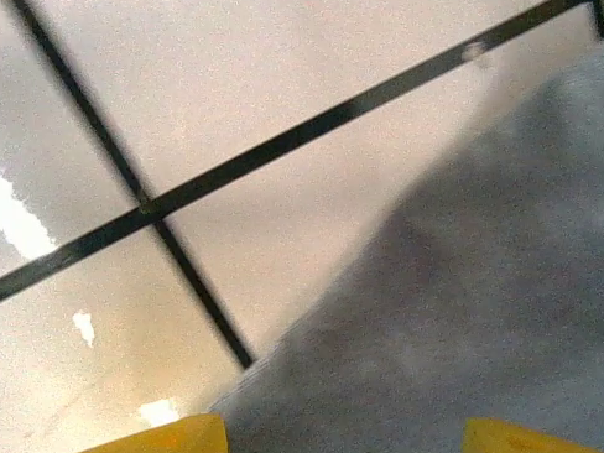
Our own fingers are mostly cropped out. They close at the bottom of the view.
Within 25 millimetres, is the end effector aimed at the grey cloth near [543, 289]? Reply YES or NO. NO
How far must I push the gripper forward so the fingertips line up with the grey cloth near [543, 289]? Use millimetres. 32 millimetres
